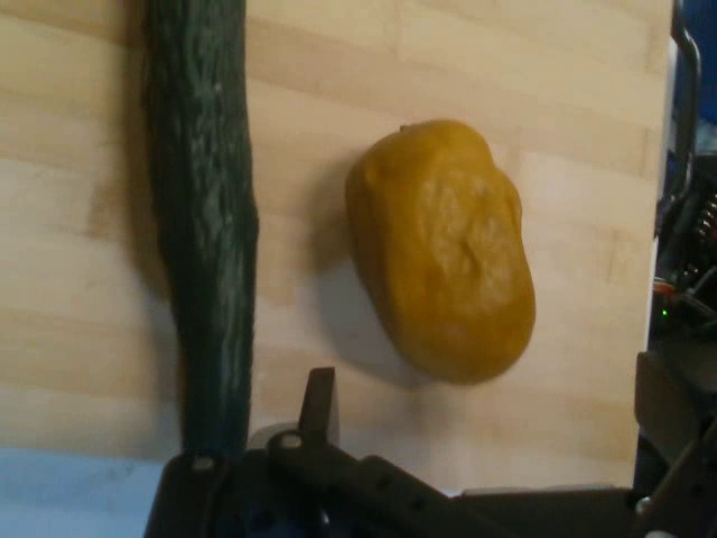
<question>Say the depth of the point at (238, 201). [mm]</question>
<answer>The point at (238, 201) sits about 213 mm away.</answer>
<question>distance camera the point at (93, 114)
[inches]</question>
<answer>It's about 9.2 in away.</answer>
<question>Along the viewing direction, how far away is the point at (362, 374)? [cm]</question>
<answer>It's 25.5 cm away.</answer>
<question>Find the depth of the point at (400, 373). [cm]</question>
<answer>That's 26.0 cm.</answer>
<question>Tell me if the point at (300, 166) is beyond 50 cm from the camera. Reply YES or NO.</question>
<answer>NO.</answer>
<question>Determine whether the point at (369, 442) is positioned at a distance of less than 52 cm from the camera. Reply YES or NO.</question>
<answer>YES.</answer>
